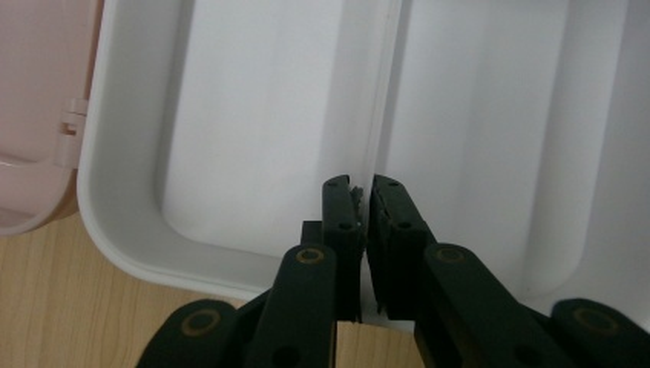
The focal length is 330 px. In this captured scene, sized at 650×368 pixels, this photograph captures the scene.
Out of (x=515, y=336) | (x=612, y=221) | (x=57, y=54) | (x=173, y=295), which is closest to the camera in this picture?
(x=515, y=336)

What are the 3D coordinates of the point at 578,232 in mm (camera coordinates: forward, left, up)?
(170, -130, -25)

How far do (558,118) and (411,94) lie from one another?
78 mm

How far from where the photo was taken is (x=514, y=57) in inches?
6.80

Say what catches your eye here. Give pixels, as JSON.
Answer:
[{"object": "plain white tray", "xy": [253, 138]}]

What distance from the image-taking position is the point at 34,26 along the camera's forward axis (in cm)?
13.5

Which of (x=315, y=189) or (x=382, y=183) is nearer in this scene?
(x=382, y=183)

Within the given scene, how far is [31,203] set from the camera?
0.118 meters

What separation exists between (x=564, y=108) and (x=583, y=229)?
0.063 m

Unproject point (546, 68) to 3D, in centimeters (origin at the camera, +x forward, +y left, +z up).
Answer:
(17.2, -11.6, 6.1)

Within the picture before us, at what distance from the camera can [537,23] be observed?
17.2 centimetres

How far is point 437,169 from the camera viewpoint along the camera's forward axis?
174 mm

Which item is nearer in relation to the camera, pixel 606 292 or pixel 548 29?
pixel 606 292

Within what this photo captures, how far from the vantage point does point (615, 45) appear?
0.559 feet

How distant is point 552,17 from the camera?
0.172 meters

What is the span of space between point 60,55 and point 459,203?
0.191m

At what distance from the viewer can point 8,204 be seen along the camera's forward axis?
0.119m

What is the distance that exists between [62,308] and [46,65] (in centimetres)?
18.0
